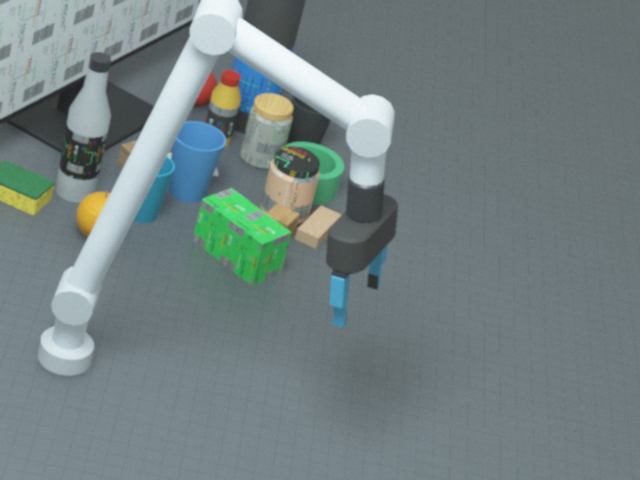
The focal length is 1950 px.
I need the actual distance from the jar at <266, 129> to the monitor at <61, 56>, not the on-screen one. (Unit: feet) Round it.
1 ft.
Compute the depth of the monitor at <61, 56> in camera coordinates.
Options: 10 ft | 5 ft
10 ft
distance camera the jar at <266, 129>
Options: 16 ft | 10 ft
10 ft
